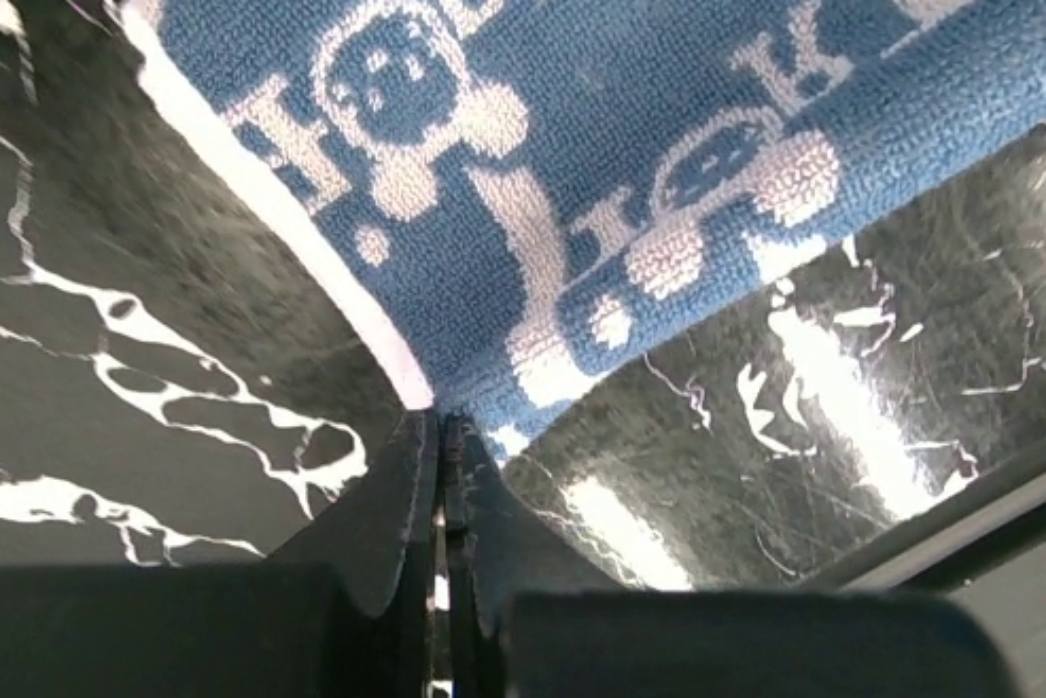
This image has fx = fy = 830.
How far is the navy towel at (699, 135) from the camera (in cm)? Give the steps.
Actual span ≈ 13.7 cm
Endpoints: (185, 135), (1017, 135)
Span in the image = 1017 - 185 = 832 px
Distance from the camera = focal length × actual span / span in the image = 830 × 13.7 / 832 = 13.7 cm
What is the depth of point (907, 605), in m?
0.034
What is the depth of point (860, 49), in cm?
13.6
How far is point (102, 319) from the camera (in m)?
0.193
